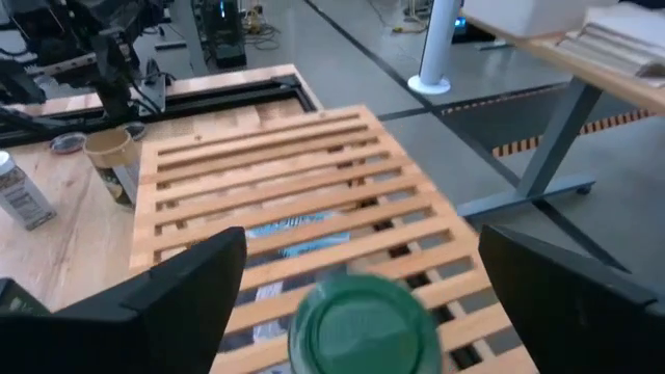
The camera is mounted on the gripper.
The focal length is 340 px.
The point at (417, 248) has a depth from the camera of 25.2 cm.
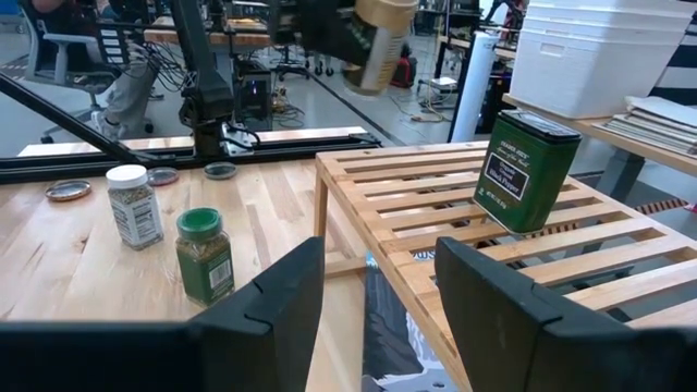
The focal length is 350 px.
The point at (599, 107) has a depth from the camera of 102.1 cm.
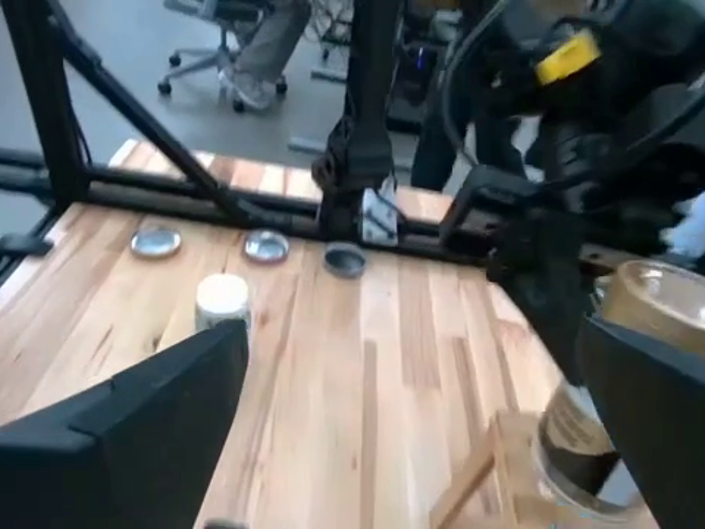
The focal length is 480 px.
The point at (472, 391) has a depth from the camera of 52.9 cm.
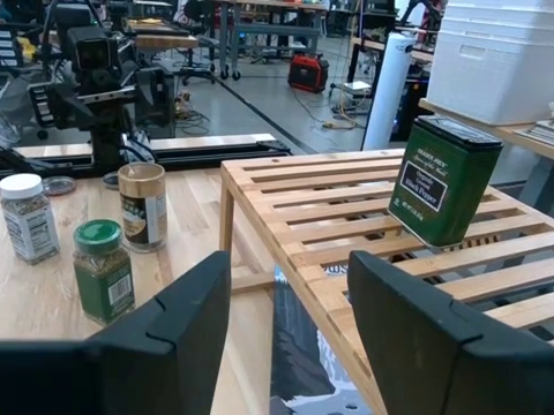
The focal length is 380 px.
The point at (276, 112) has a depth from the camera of 374.6 cm.
